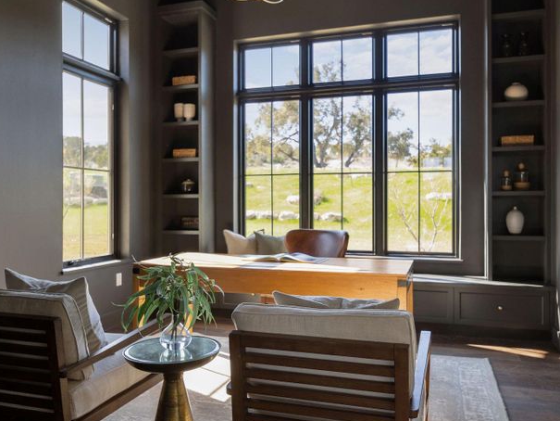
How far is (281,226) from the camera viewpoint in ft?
16.6

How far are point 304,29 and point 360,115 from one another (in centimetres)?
102

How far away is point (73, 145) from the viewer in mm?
4081

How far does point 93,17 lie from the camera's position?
14.4 ft

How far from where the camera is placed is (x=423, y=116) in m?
4.63

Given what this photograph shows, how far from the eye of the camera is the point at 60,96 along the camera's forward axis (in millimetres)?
3833

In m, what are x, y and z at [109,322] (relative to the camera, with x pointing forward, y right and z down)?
(4.35, -1.50, 0.99)

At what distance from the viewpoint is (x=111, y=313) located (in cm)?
436

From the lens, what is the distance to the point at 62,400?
1.82m

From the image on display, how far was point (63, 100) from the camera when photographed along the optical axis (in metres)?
3.96

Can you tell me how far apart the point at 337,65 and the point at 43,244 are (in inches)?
123

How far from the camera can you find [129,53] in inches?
183

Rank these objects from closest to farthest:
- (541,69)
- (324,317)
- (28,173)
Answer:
1. (324,317)
2. (28,173)
3. (541,69)

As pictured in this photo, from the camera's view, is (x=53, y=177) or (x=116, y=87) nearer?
(x=53, y=177)

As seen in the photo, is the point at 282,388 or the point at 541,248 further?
the point at 541,248

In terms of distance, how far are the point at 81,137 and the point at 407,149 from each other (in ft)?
9.62

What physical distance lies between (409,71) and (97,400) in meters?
3.92

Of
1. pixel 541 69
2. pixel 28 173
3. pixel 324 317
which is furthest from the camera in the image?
pixel 541 69

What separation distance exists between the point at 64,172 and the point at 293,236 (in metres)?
1.93

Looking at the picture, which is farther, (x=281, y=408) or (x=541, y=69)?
(x=541, y=69)

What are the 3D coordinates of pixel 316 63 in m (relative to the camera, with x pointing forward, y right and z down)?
(4.96, 0.36, -1.48)

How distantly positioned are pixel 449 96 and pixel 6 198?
148 inches

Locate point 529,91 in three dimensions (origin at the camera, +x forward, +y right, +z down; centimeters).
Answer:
(423, 216, -103)
